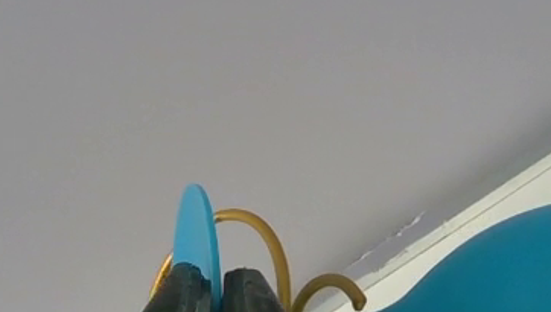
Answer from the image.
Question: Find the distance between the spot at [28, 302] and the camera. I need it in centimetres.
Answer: 59.5 cm.

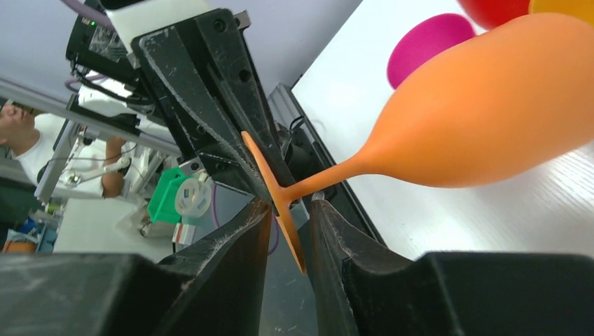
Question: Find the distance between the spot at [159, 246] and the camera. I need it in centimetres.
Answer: 263.5 cm.

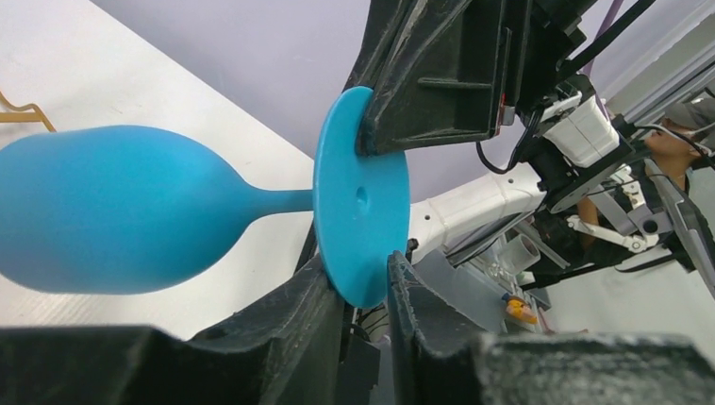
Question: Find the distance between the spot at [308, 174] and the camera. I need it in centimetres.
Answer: 72.6 cm.

